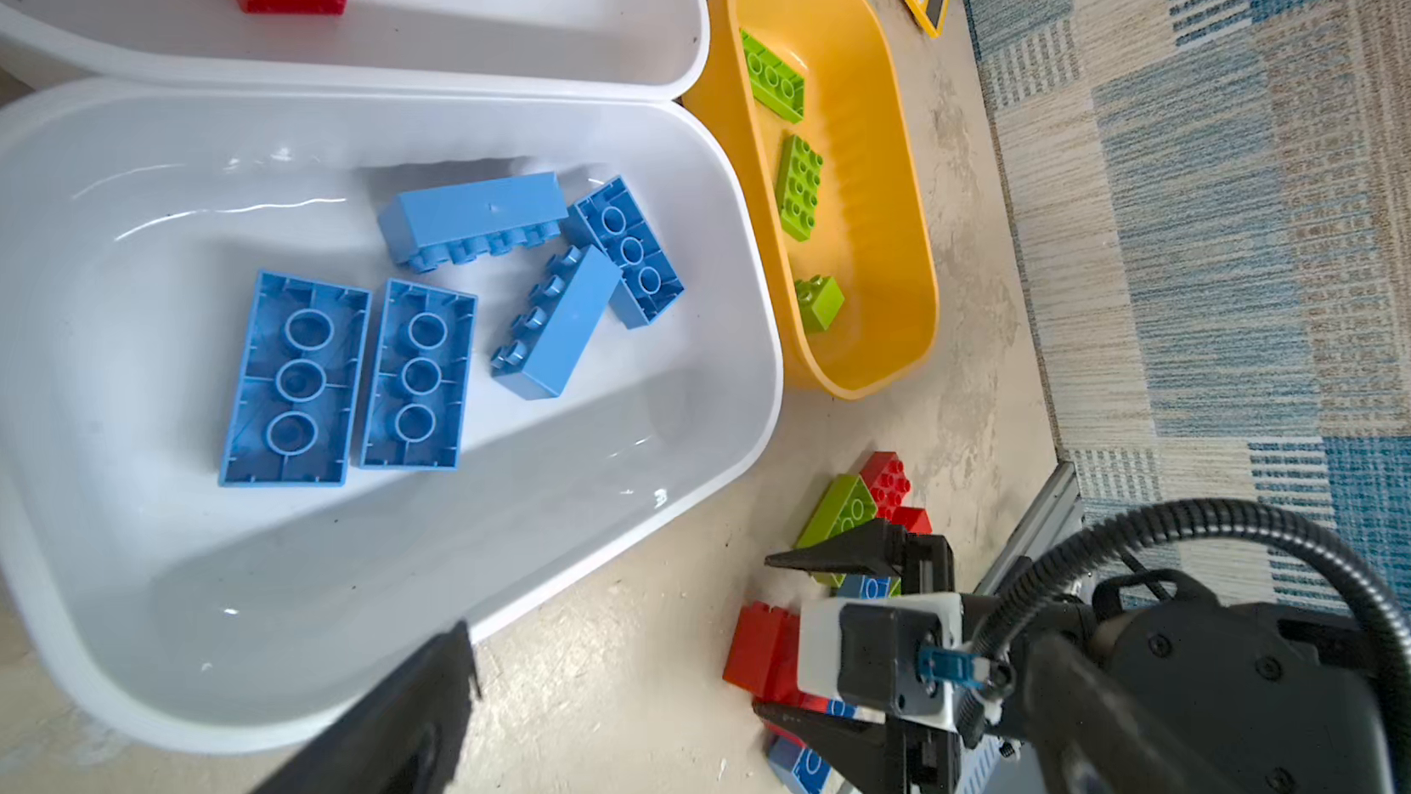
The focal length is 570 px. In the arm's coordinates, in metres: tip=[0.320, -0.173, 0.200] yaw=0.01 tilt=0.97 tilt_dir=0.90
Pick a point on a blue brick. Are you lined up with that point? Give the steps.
Blue brick: pixel (287, 440)
Where the gripper would land if it went straight down: (445, 571)
Offset right in the picture ≈ -0.052 m
Offset up in the picture ≈ 0.043 m
Picture right, in the arm's axes = (cos(yaw), sin(yaw)) = (cos(0.01), sin(0.01)) = (1.000, 0.010)
Picture up, in the arm's axes = (-sin(yaw), cos(yaw)) = (-0.010, 1.000)
Move = offset right * picture right + offset up * picture up = -0.052 * (1.000, 0.010) + 0.043 * (-0.010, 1.000) = (-0.052, 0.042) m
Target = tip + move = (0.320, -0.173) + (-0.052, 0.042) = (0.268, -0.131) m
Length of the move = sqrt((-0.052)^2 + 0.042^2) = 0.067 m
Lined up (within 0.02 m)? 0.067 >= 0.02, so no
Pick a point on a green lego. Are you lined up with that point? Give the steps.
Green lego: pixel (775, 82)
Where the gripper would land if it went straight down: (445, 571)
Offset right in the picture ≈ 0.178 m
Offset up in the picture ≈ 0.280 m
Picture right, in the arm's axes = (cos(yaw), sin(yaw)) = (cos(0.01), sin(0.01)) = (1.000, 0.010)
Picture up, in the arm's axes = (-sin(yaw), cos(yaw)) = (-0.010, 1.000)
Move = offset right * picture right + offset up * picture up = 0.178 * (1.000, 0.010) + 0.280 * (-0.010, 1.000) = (0.175, 0.282) m
Target = tip + move = (0.320, -0.173) + (0.175, 0.282) = (0.495, 0.109) m
Length of the move = sqrt(0.175^2 + 0.282^2) = 0.332 m
Lined up (within 0.02 m)? 0.332 >= 0.02, so no
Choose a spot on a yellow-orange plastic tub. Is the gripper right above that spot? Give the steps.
Yellow-orange plastic tub: pixel (797, 5)
Where the gripper would land if it went straight down: (445, 571)
Offset right in the picture ≈ 0.172 m
Offset up in the picture ≈ 0.316 m
Picture right, in the arm's axes = (cos(yaw), sin(yaw)) = (cos(0.01), sin(0.01)) = (1.000, 0.010)
Picture up, in the arm's axes = (-sin(yaw), cos(yaw)) = (-0.010, 1.000)
Move = offset right * picture right + offset up * picture up = 0.172 * (1.000, 0.010) + 0.316 * (-0.010, 1.000) = (0.169, 0.318) m
Target = tip + move = (0.320, -0.173) + (0.169, 0.318) = (0.489, 0.145) m
Length of the move = sqrt(0.169^2 + 0.318^2) = 0.360 m
Lined up (within 0.02 m)? 0.360 >= 0.02, so no
